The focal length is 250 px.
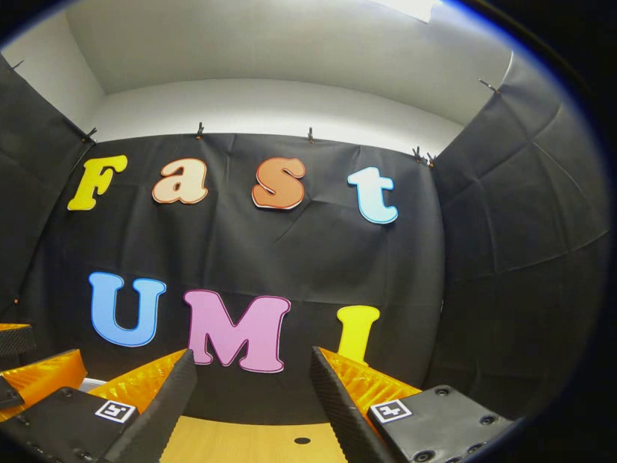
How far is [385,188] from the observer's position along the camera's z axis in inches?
41.44

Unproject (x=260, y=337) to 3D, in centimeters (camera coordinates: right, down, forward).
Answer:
(-14.0, 38.4, 68.1)

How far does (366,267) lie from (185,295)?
0.65 meters

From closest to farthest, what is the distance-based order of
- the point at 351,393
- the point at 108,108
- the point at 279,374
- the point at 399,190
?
the point at 351,393
the point at 279,374
the point at 399,190
the point at 108,108

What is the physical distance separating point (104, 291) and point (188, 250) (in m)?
0.40

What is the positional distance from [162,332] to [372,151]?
136.4cm

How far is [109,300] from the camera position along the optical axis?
1.990 ft

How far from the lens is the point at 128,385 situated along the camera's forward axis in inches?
2.42

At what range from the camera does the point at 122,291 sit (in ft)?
2.08

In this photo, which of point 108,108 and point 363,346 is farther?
point 108,108

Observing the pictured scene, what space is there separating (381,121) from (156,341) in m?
3.26

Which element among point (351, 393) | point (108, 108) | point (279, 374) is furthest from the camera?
point (108, 108)

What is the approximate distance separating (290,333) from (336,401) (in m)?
0.69

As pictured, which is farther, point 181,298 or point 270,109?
point 270,109

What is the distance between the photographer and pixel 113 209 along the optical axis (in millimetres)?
743

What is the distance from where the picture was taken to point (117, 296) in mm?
623

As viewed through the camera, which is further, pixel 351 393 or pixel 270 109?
pixel 270 109

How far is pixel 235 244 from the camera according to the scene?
2.568 feet

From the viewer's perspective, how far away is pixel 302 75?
2.60 m

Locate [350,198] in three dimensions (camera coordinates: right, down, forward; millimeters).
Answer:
(179, -154, 975)

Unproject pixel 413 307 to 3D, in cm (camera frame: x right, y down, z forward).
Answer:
(41.7, 30.9, 80.5)

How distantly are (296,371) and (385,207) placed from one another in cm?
79.7

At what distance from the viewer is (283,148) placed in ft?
3.49
